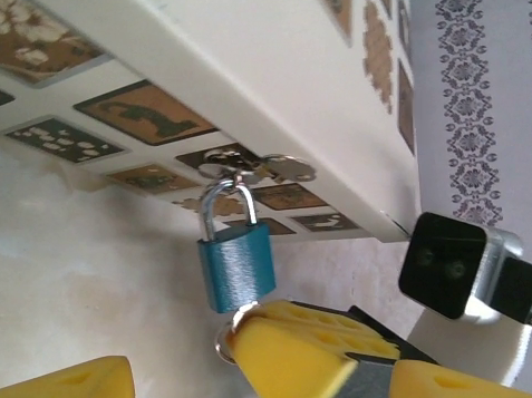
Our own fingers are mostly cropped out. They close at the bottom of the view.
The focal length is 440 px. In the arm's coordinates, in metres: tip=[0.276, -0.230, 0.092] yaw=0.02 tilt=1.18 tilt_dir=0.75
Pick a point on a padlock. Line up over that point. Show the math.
Padlock: at (237, 255)
Going straight down, the gripper lands at: (32, 360)
Error right in the image ≈ 0.029 m
Error up in the image ≈ 0.031 m
Image right, in the arm's axes = (cos(yaw), sin(yaw)) = (cos(0.02), sin(0.02)) = (1.000, 0.020)
Image up, in the arm's axes = (-sin(yaw), cos(yaw)) = (-0.020, 1.000)
Move = error right × image right + error up × image up = 0.029 × (1.000, 0.020) + 0.031 × (-0.020, 1.000) = (0.028, 0.032) m
Target = tip + move = (0.276, -0.230) + (0.028, 0.032) = (0.304, -0.198) m
Distance to move = √(0.028² + 0.032²) = 0.043 m
Lined up before the move (within 0.02 m)? 0.043 ≥ 0.02, so no
